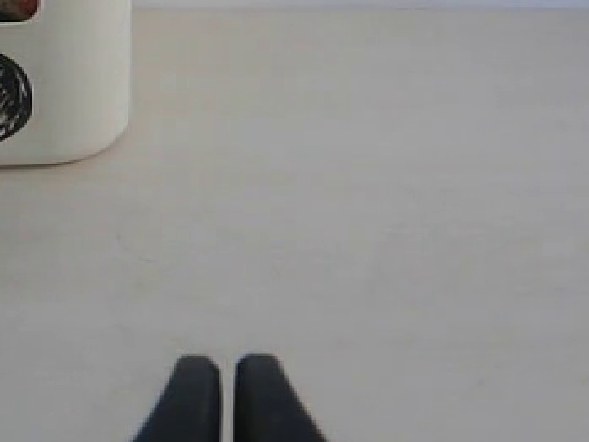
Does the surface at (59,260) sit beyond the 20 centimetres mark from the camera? Yep.
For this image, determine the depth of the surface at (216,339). 37.1 centimetres.
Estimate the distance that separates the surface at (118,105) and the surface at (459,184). 20.2 centimetres.
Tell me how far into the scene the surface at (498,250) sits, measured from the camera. 43.8 centimetres.
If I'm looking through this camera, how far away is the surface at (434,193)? 47.6 centimetres.
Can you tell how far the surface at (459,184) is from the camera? 48.4 centimetres.
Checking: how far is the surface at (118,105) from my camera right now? 47.9 centimetres.
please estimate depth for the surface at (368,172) 48.7 centimetres.
